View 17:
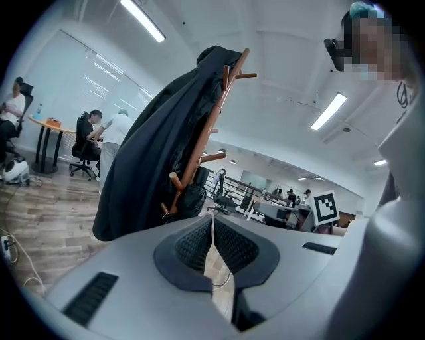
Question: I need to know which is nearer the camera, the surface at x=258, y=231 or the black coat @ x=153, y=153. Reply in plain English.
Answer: That would be the surface at x=258, y=231.

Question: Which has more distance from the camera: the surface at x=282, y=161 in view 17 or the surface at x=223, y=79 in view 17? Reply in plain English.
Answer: The surface at x=282, y=161 in view 17 is the more distant one.

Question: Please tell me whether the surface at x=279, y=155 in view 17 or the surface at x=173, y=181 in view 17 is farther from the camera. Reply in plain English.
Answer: The surface at x=279, y=155 in view 17 is the farther one.

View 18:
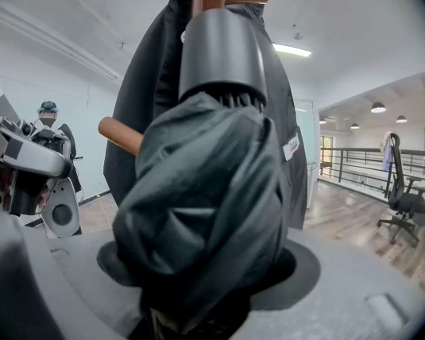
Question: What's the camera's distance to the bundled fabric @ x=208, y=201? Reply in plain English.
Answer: Roughly 4.5 centimeters from the viewpoint.

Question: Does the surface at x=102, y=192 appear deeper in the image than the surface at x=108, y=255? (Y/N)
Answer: Y

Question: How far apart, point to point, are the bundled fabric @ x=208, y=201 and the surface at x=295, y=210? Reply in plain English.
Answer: Looks like 14.5 centimeters.

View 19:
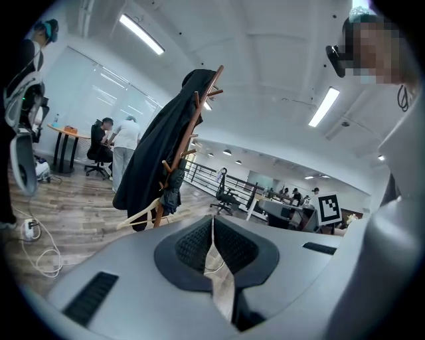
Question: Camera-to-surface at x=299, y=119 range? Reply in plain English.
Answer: Somewhere near 253.7 centimeters.

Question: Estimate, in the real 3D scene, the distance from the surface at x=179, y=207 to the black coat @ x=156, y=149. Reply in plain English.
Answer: Close to 192.7 centimeters.

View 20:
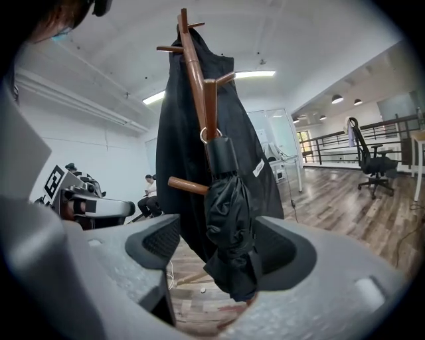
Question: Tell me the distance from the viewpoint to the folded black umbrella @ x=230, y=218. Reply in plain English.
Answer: Looks like 11.6 centimeters.

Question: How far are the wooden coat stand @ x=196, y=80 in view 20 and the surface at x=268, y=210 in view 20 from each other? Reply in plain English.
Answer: That's roughly 33.7 centimeters.

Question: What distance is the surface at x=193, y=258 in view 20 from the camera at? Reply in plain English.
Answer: Depth: 103.1 centimeters.

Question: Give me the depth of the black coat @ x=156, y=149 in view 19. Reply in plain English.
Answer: I'd estimate 46.4 centimeters.

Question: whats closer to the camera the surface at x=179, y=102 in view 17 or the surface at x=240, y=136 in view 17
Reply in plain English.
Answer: The surface at x=179, y=102 in view 17 is the nearer one.

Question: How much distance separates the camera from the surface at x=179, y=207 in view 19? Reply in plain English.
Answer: Close to 207.7 centimeters.

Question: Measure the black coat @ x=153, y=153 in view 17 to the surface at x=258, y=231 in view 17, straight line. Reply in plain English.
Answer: Best guess: 28.7 centimeters.

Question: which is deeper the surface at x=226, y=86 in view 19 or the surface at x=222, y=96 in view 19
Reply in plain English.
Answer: The surface at x=222, y=96 in view 19 is further away.

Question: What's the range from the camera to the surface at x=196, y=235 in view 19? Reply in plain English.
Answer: It's 7.8 centimeters away.

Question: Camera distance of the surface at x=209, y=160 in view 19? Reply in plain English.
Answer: Looks like 542.1 centimeters.

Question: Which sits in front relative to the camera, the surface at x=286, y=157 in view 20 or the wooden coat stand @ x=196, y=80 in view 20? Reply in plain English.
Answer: the wooden coat stand @ x=196, y=80 in view 20

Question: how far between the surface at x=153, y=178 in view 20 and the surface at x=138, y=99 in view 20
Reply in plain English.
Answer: That's roughly 250.0 centimeters.

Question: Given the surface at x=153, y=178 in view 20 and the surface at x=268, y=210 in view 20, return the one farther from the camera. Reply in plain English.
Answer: It's the surface at x=153, y=178 in view 20.

